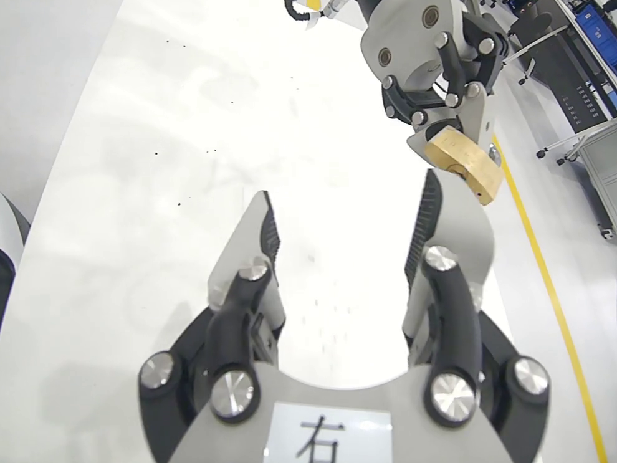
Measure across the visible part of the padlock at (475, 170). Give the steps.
True size ≈ 4.7 cm
Edges: (433, 137), (498, 189)
Size in the image = √((498 − 433)² + (189 − 137)²) = 83 px
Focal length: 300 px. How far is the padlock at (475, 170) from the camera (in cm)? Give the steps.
Distance from the camera = focal length × true size / size in the image = 300 × 4.7 / 83 = 17.0 cm
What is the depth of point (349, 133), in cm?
47.4
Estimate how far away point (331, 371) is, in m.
0.305
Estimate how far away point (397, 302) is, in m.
0.374
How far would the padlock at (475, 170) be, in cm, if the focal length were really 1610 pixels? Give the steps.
Distance from the camera = focal length × true size / size in the image = 1610 × 4.7 / 83 = 91.2 cm
